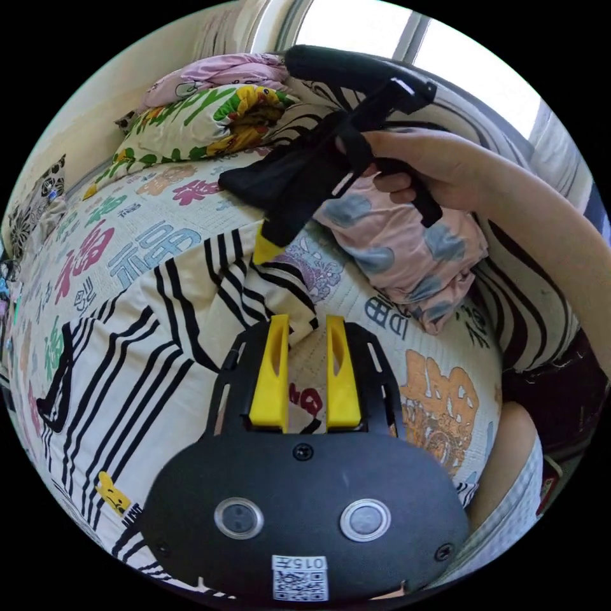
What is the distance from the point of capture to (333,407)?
0.07m

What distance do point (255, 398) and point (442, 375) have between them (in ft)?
0.78

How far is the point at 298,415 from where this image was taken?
141 mm

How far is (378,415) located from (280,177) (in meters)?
0.33

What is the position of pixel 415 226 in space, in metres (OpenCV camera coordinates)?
(0.137, -0.108, 0.189)

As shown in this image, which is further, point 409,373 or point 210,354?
point 409,373

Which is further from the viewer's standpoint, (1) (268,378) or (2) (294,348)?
(2) (294,348)

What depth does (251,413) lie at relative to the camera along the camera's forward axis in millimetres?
62

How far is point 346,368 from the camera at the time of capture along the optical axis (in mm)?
80

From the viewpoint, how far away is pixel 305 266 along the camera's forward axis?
0.23 metres

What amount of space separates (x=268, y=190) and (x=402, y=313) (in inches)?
10.71

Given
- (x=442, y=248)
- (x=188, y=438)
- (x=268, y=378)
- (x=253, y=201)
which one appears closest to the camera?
(x=268, y=378)

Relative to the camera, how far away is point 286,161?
0.27 metres

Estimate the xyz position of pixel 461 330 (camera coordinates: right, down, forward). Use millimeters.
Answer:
(254, 31, 232)

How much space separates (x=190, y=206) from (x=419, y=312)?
0.42 meters

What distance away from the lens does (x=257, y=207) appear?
0.26 m

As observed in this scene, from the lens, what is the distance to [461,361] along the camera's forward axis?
0.20 meters

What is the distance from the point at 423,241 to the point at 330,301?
0.14 metres

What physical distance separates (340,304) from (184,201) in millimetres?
352

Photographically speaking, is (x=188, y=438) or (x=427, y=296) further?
(x=427, y=296)

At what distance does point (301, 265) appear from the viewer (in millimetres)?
225

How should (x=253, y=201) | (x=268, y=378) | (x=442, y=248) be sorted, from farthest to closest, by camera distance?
1. (x=253, y=201)
2. (x=442, y=248)
3. (x=268, y=378)

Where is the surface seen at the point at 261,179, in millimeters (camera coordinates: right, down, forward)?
(-80, -228, 254)
